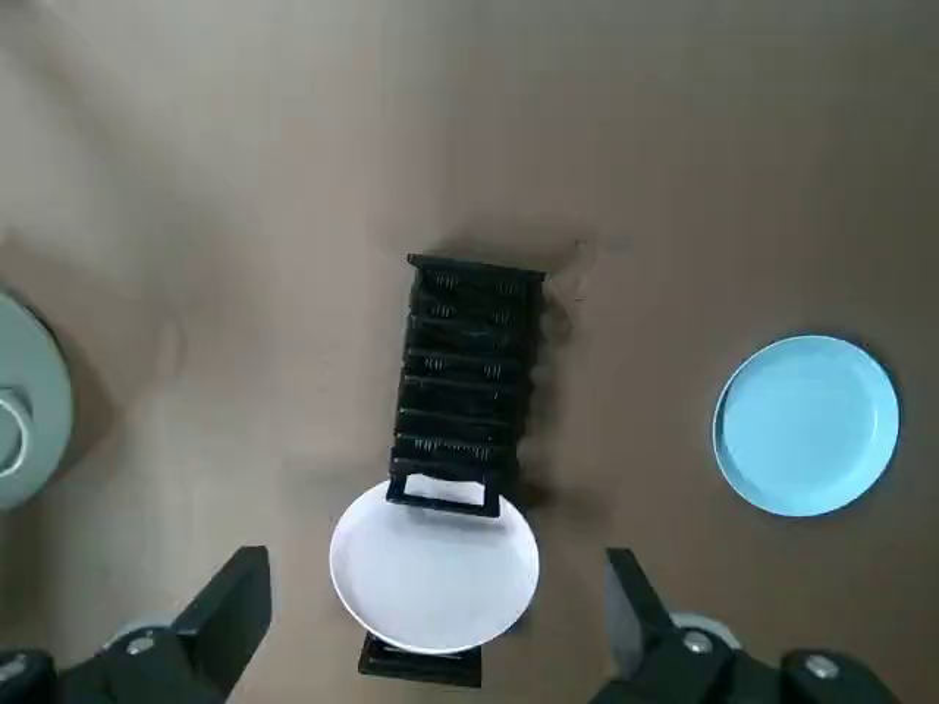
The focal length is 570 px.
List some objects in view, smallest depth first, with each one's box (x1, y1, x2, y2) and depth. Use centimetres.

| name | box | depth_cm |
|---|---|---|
| white plate | [330, 475, 540, 656] | 50.6 |
| black plastic dish rack | [387, 255, 544, 518] | 53.4 |
| white plate | [0, 292, 73, 509] | 53.7 |
| light blue plate | [713, 336, 899, 516] | 57.7 |

